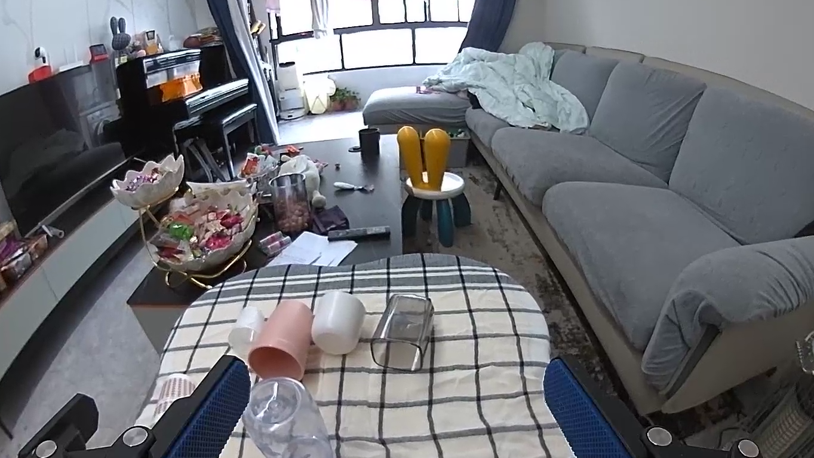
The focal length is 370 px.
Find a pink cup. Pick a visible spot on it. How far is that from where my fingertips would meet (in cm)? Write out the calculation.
Where the fingertips would meet: pixel (400, 356), depth ≈ 12.9 cm
Pink cup: pixel (281, 349), depth ≈ 40.8 cm
Forward = object depth − fingertip depth = 40.8 − 12.9 = 27.9 cm
Right of the fingertips ≈ -13.7 cm
Down from the fingertips ≈ 7.4 cm
Total distance = √(forward² + right² + down²) = √(27.9² + (-13.7)² + 7.4²) = 32.0 cm
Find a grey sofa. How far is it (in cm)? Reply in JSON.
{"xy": [690, 202], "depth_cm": 100.8}
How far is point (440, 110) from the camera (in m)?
2.360
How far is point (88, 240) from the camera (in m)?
1.313
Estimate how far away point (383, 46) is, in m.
4.129
